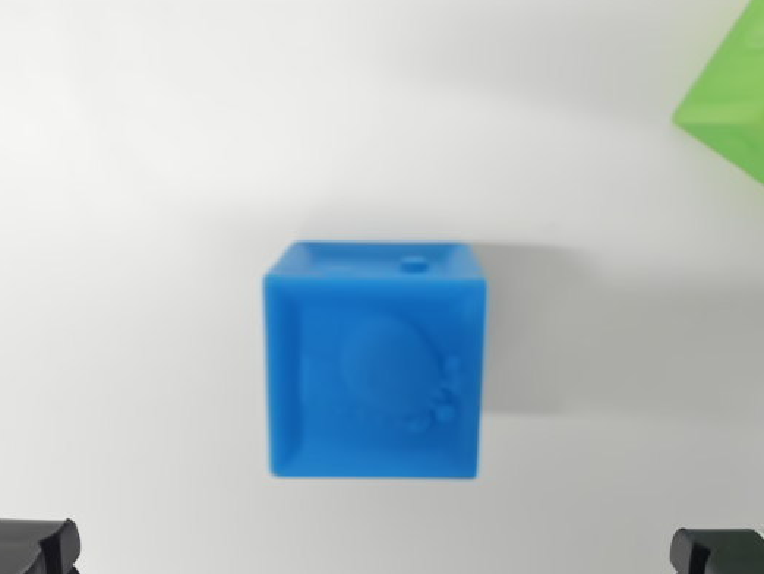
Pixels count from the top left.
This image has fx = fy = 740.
**Does the blue cube at 373,325 fit in 10 cm of space side to side?**
Yes

**Compute the depth of the blue cube at 373,325 in camera coordinates. Use cm.**
18.4 cm

